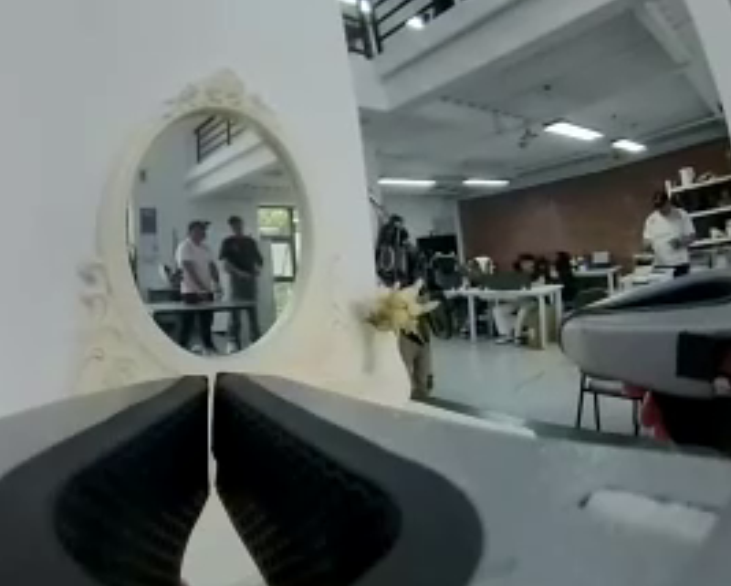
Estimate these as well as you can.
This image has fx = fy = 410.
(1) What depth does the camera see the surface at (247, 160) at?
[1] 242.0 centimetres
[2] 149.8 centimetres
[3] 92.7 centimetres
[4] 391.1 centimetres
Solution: [3]
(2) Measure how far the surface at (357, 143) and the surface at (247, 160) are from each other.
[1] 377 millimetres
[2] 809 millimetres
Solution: [1]
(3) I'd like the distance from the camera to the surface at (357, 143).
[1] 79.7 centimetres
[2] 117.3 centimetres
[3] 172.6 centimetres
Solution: [2]
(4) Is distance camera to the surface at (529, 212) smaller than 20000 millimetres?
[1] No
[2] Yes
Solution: [2]
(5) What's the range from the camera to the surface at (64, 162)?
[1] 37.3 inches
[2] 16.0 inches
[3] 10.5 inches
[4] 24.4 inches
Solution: [4]
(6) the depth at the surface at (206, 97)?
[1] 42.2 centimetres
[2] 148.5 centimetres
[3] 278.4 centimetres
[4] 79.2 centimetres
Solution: [4]
